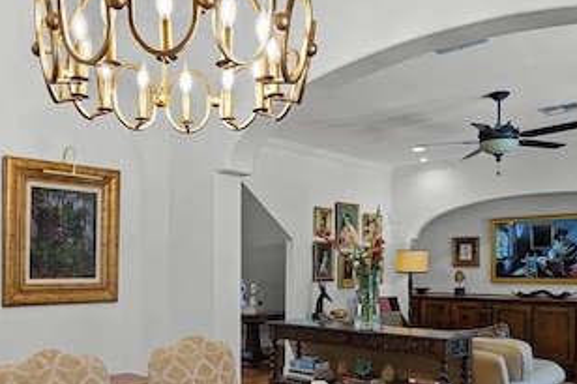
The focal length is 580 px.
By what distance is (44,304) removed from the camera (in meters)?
2.97

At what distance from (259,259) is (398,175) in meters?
2.50

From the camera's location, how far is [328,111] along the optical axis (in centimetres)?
606

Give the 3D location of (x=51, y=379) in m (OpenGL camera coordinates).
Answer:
(-0.83, -0.65, -1.89)

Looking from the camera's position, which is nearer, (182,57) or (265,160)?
(182,57)

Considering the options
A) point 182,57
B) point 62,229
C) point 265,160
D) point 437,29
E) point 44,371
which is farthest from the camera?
point 265,160

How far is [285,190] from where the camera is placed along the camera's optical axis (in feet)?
24.0

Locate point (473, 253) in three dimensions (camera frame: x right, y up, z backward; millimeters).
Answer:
(2796, -990, -9236)

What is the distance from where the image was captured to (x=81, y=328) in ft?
10.4

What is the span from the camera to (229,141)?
3392mm

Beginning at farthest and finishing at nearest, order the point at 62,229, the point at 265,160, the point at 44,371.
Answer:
the point at 265,160 > the point at 62,229 > the point at 44,371

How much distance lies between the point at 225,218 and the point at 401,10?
4.91 feet

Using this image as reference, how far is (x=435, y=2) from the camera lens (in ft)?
8.72

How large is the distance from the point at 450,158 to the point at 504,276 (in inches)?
77.8

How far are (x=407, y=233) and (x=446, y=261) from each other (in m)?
1.04

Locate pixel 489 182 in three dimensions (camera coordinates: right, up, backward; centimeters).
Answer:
(272, 8, -839)

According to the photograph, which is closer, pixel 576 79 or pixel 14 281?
pixel 14 281

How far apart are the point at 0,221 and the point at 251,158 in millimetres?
1481

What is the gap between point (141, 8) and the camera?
356 centimetres

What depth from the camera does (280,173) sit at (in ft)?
23.9

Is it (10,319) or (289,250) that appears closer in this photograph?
(10,319)

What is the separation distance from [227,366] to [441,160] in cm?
681

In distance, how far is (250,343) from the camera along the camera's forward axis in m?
8.00
